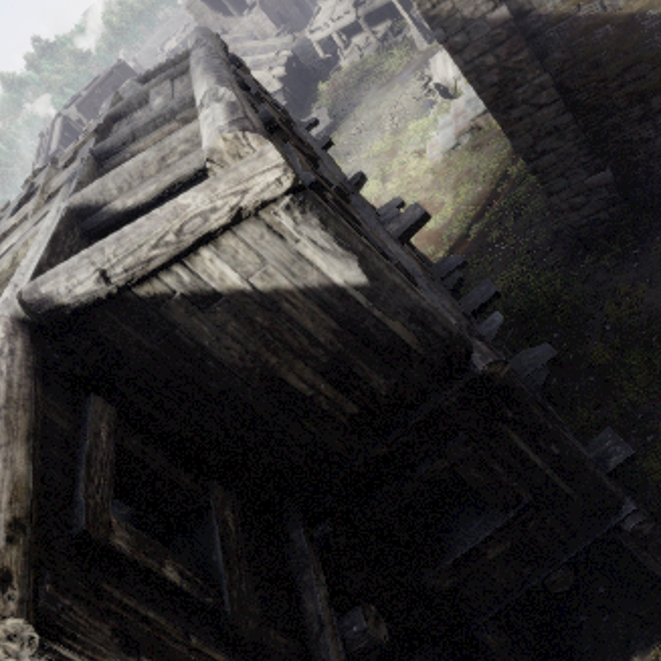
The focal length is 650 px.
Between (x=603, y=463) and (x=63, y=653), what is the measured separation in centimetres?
614

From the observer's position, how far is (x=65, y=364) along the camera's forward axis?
16.2 feet

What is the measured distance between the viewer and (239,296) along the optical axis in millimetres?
5245

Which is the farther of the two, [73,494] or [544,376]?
[544,376]

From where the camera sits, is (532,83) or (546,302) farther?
(546,302)

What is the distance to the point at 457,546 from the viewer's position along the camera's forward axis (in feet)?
23.2

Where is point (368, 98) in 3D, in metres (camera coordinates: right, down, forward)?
(1.96, -12.18, 32.32)

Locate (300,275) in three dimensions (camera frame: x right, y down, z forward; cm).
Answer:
(-25, -47, 523)

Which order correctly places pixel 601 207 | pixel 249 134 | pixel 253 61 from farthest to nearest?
pixel 253 61 → pixel 601 207 → pixel 249 134

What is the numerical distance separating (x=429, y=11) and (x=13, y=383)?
10529 millimetres

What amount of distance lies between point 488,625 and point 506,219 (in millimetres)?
13196

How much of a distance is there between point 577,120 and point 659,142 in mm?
1844

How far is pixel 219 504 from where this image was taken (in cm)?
534

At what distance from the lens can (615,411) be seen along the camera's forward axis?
38.2 feet

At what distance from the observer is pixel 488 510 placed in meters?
7.13

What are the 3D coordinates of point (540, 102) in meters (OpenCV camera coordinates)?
(4.23, -4.66, 12.70)

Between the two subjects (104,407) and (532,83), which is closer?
(104,407)

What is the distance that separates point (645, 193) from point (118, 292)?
42.4 ft

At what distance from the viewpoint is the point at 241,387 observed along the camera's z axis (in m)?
5.63

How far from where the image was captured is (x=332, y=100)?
117ft

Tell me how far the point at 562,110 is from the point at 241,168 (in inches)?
400

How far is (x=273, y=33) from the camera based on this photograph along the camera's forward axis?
179 feet

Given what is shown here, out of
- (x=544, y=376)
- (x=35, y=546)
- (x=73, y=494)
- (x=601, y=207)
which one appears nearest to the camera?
(x=35, y=546)
